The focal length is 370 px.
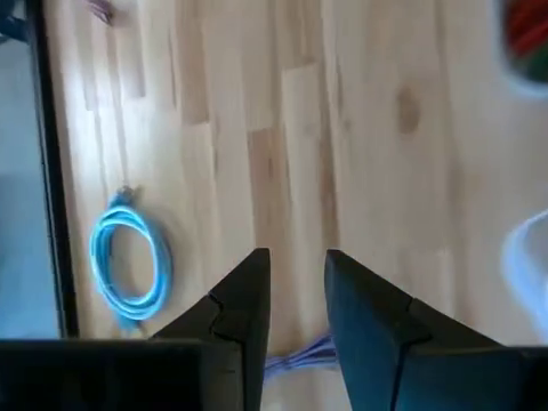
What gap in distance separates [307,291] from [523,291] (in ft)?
0.559

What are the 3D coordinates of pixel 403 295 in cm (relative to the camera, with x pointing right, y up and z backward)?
(2.7, -1.9, -7.7)

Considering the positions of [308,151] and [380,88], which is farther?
[308,151]

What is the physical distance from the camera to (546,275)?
258mm

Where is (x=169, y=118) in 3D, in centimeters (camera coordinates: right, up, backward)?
(-12.0, 10.0, -42.1)

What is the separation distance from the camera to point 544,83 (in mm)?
237

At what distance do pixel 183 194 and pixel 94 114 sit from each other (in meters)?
0.187

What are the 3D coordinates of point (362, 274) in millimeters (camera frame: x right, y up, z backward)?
(21, -16, -88)

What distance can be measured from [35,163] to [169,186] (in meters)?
2.126

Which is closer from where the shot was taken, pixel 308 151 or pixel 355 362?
pixel 355 362

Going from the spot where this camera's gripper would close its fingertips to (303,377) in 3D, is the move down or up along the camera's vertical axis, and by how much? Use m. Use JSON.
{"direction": "down", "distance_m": 0.147}

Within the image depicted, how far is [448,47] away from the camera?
281 mm

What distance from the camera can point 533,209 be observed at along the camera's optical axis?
0.855 ft

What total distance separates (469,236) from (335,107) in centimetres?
15.1

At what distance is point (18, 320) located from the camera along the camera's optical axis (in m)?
2.297

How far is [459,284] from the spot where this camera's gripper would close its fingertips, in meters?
0.226

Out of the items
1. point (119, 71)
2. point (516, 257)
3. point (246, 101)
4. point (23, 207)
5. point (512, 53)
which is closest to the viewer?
point (512, 53)

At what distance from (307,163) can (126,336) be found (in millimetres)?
334

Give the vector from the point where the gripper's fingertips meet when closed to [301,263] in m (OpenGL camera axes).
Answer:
(0.019, -0.034, -0.241)

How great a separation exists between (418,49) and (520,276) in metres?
0.186

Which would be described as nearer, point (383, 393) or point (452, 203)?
point (383, 393)

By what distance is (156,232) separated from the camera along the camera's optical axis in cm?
43.6

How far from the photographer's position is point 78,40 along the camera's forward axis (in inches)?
19.41

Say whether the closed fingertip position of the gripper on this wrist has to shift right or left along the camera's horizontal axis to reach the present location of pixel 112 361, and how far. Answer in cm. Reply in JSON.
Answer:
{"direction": "left", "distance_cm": 2.2}

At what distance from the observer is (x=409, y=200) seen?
0.301 m

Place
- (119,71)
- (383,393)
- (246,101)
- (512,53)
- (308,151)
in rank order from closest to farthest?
1. (383,393)
2. (512,53)
3. (308,151)
4. (246,101)
5. (119,71)

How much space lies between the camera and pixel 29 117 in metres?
2.126
